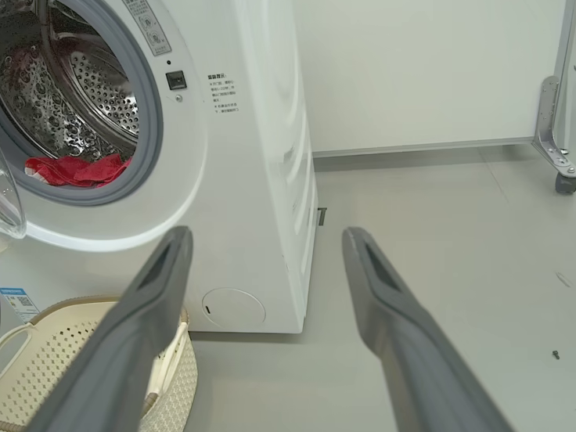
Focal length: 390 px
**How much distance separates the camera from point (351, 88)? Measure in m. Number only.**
0.888

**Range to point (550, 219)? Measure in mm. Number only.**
774

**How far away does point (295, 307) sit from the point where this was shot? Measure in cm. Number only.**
56.3

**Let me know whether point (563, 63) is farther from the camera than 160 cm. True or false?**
false

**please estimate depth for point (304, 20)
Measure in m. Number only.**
0.812

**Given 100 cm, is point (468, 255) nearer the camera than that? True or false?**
true

